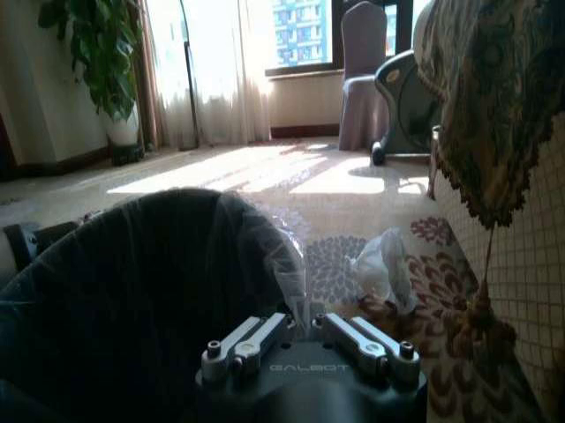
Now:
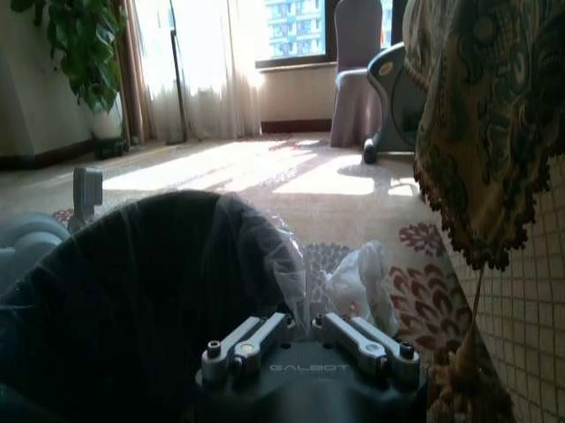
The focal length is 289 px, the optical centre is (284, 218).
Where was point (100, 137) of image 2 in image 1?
[118, 145]
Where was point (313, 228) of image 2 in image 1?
[331, 223]
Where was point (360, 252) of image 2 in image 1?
[382, 237]
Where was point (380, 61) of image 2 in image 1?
[388, 68]
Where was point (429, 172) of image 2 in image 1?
[450, 160]
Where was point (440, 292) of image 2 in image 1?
[451, 275]
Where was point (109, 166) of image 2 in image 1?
[126, 172]
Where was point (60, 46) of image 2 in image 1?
[83, 59]
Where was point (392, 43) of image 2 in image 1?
[397, 52]
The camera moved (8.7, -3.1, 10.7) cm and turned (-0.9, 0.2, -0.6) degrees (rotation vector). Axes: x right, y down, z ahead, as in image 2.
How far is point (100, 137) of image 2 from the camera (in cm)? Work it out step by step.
Match in image 1: (118, 145)
Lens distortion: small, but non-square pixels can throw off triangulation
Depth by eye ≈ 262.2 cm
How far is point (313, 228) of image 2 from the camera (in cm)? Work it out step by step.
Match in image 1: (331, 223)
Lens distortion: small
With the camera's turn undone = (331, 223) rotated by (0.9, -0.2, 0.6) degrees = (330, 219)
Disparity in x = 330 - 313 = 17 px
Pixels from centre = 330 - 284 = 46 px
Depth = (focal length * move right - pixels from centre * move ahead) / disparity = (289 * 8.7 - 46 * 10.7) / 17 = (2514.3 - 492.2) / 17 = 2022.1 / 17 = 118.9 cm
